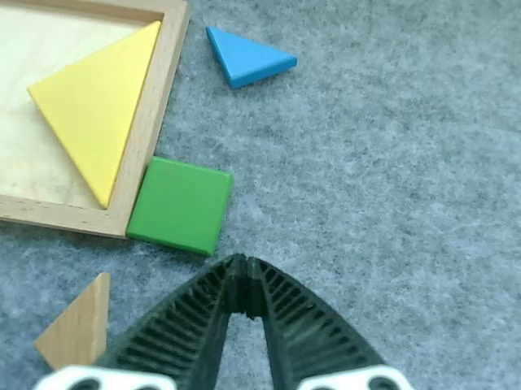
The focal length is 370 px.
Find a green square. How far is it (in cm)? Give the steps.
Pixel: (181, 204)
Endpoints: (138, 195), (224, 215)
Size in the image = sqrt((224 - 138)**2 + (215 - 195)**2) = 88 px
True size ~ 3.6 cm
Depth = focal length * true size / size in the image = 370 * 3.6 / 88 = 15.1 cm
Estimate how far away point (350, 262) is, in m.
0.16
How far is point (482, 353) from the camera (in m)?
0.15
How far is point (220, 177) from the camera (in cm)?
15.5
